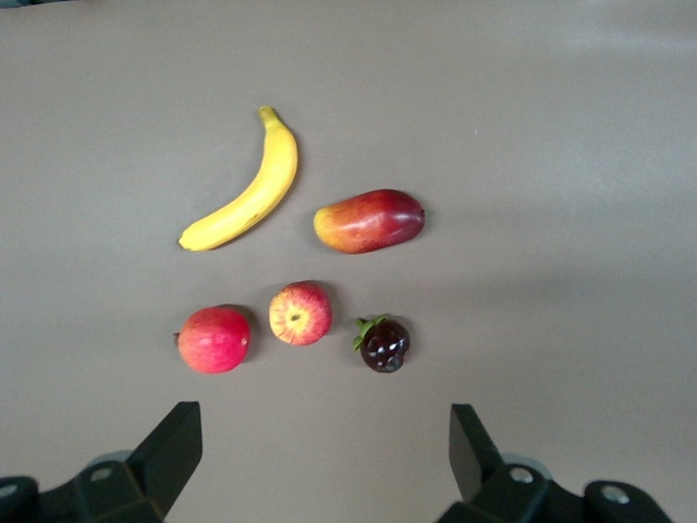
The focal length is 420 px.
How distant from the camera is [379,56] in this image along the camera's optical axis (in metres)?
0.480

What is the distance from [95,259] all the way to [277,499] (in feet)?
1.281

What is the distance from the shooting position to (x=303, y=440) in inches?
21.47

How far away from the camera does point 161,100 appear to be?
499mm

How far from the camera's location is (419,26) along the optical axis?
47.3 cm

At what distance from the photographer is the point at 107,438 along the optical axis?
0.560 metres

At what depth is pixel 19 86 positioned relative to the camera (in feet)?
1.655

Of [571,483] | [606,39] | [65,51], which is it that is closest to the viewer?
[606,39]

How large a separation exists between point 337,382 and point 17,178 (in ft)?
1.548

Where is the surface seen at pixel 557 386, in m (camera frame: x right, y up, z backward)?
(0.253, -0.148, -0.518)

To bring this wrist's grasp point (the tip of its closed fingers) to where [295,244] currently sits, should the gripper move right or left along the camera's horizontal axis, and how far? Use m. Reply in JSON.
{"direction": "left", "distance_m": 0.058}

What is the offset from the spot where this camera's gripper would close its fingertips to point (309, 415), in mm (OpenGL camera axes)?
(-44, -129, -376)

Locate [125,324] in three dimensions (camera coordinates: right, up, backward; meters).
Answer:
(-0.290, -0.074, -0.537)

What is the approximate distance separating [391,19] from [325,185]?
201 mm

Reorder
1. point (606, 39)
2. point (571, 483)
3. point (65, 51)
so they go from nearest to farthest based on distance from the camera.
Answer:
point (606, 39), point (65, 51), point (571, 483)

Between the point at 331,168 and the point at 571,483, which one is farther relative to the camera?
the point at 571,483

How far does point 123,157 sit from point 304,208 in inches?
9.04

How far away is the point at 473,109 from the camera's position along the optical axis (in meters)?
0.482

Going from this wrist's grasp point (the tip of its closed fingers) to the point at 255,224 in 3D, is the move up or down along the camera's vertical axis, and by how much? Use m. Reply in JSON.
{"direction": "up", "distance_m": 0.112}

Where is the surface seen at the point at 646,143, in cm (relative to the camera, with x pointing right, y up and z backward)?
(33.5, 14.0, -47.7)

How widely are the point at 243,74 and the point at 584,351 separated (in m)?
0.525

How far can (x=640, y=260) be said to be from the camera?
0.494 metres

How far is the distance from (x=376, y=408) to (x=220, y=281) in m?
0.252

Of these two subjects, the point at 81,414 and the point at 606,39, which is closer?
the point at 606,39

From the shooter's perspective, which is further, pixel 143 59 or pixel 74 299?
pixel 74 299

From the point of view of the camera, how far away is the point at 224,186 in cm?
50.9

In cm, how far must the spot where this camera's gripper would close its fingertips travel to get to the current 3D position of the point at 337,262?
35.5
